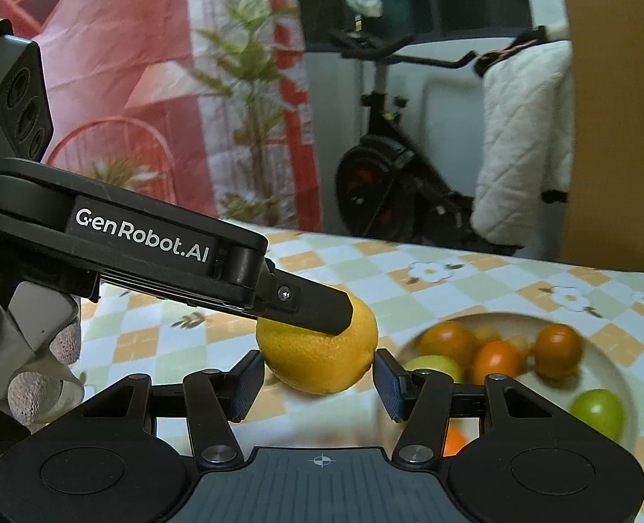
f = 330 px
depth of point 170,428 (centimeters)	21.9
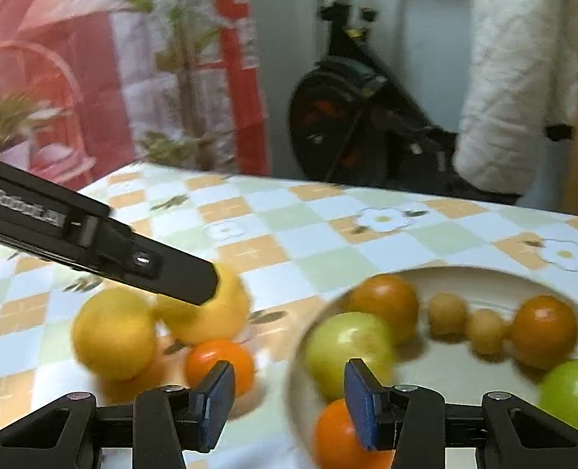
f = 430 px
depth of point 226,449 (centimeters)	20.3
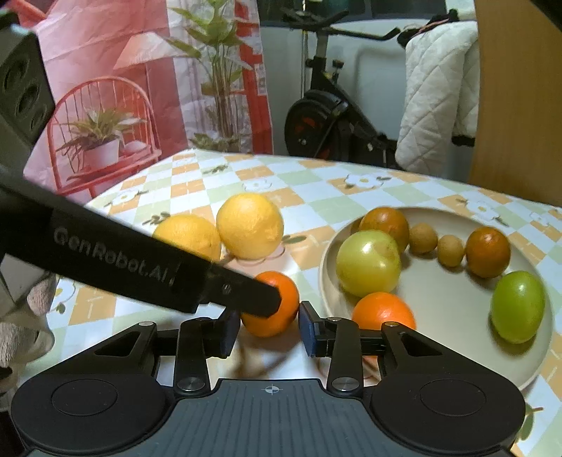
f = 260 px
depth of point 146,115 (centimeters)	79.7
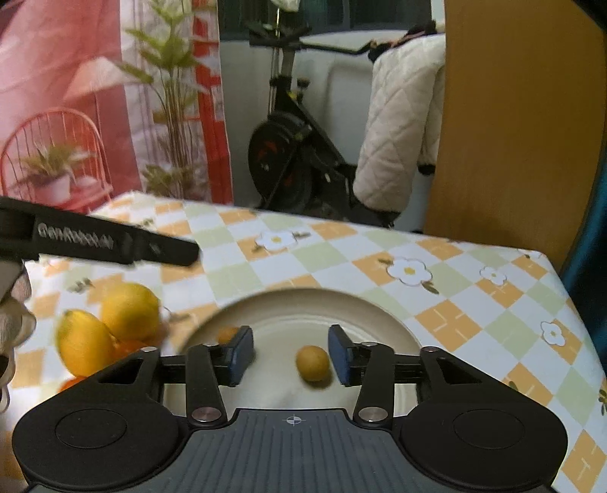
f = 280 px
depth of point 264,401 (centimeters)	19.7
